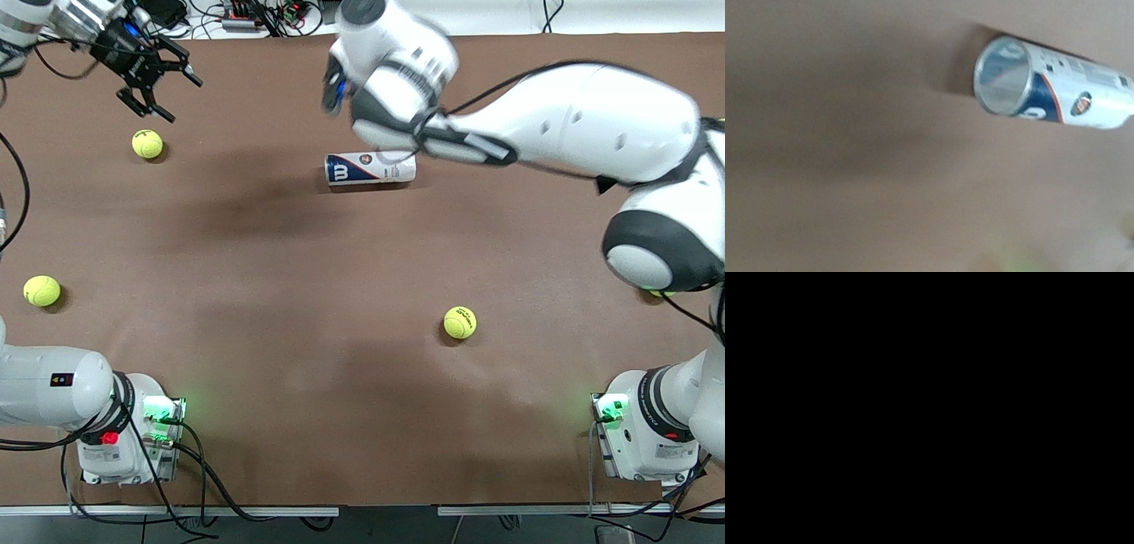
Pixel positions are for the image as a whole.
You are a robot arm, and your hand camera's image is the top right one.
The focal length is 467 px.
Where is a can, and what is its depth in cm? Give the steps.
Pixel: (1061, 96)
Edges: (1045, 120), (1065, 54)
Apparent size = sqrt((1065 - 1045)**2 + (120 - 54)**2) = 69 px
Physical size ~ 7.1 cm
Distance from the camera = focal length * physical size / apparent size = 467 * 7.1 / 69 = 48.1 cm
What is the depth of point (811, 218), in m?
0.493
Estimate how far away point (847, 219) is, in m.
0.524
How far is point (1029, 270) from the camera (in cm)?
87.4
